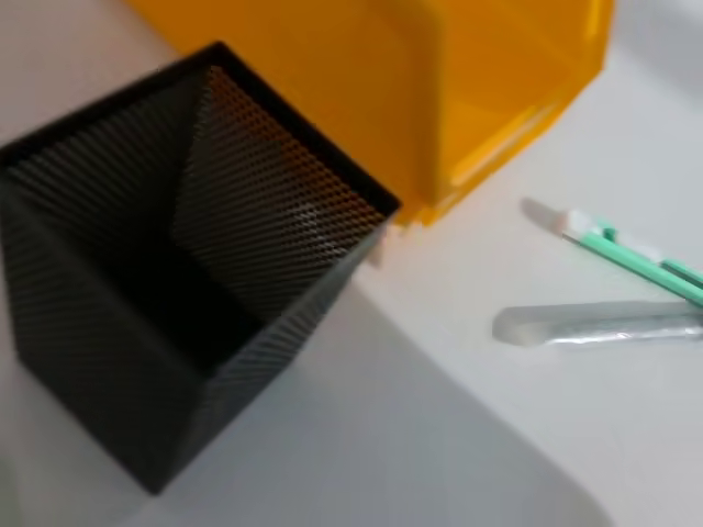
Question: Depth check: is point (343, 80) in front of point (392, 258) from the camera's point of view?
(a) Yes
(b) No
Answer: (a)

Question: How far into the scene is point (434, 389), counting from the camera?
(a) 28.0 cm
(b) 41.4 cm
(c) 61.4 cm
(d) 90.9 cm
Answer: (a)

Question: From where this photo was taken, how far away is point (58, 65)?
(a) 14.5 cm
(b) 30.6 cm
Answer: (b)

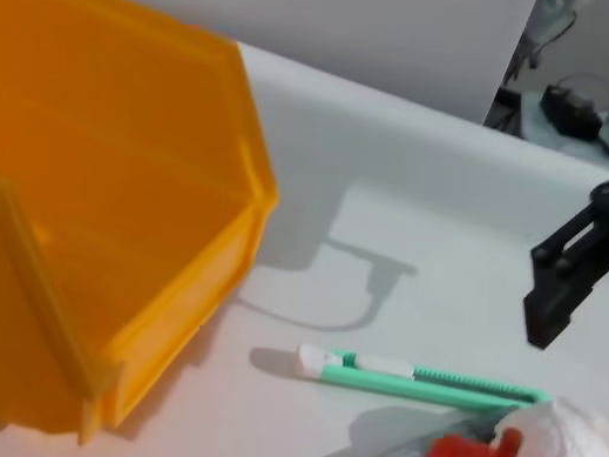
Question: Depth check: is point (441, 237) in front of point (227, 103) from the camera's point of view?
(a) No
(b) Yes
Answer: (a)

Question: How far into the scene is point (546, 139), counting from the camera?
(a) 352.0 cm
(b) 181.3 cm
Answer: (b)

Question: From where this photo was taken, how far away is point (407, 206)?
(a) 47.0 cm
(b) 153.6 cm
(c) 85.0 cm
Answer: (a)

